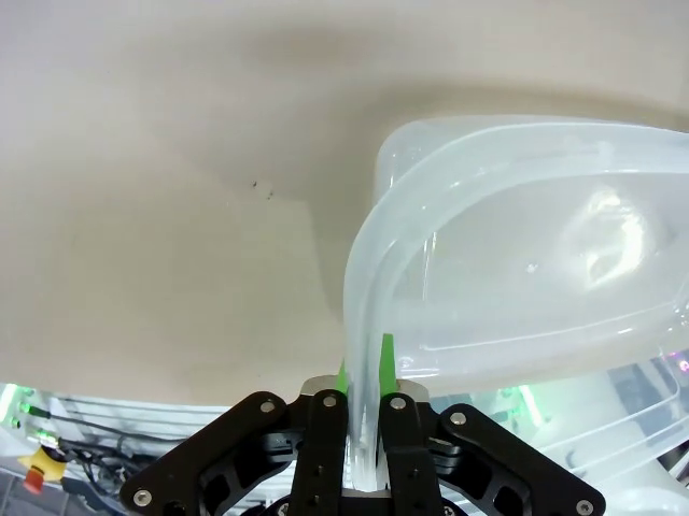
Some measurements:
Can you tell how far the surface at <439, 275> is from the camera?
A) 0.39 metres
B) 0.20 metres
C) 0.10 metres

B) 0.20 metres

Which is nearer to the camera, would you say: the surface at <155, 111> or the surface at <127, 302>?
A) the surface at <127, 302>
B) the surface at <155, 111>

B) the surface at <155, 111>

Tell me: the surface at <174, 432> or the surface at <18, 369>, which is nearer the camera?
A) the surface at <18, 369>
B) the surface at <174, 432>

A) the surface at <18, 369>

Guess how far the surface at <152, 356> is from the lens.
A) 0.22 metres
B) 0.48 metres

A) 0.22 metres

